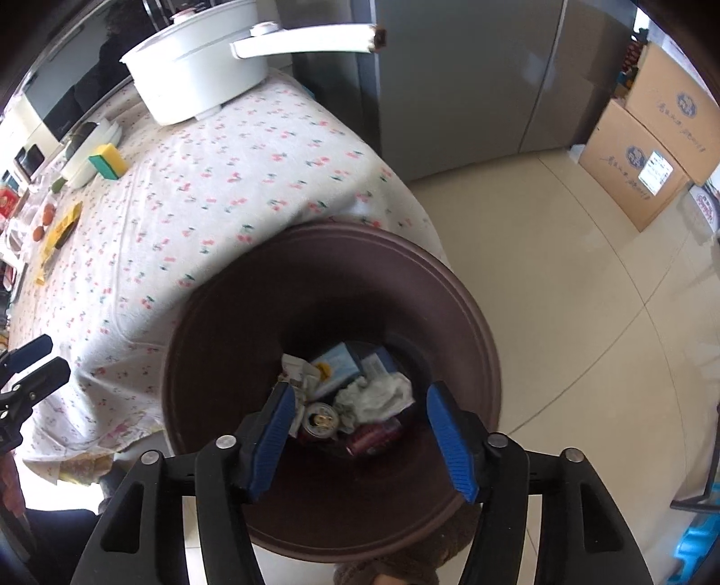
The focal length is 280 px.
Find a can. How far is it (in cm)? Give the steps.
Position in the image: (320, 421)
Edge pixels: (303, 418), (339, 426)
Span in pixels = √((339 − 303)² + (426 − 418)²) = 37 px
Actual span ≈ 4.7 cm
Distance = focal length × actual span ÷ span in pixels = 280 × 4.7 ÷ 37 = 35.6 cm
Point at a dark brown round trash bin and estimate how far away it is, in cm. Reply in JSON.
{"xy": [468, 316], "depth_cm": 18.4}
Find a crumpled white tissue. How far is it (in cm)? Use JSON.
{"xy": [378, 396], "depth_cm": 37.3}
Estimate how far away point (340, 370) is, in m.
0.367
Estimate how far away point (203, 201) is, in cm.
20.2
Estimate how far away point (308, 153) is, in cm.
21.2
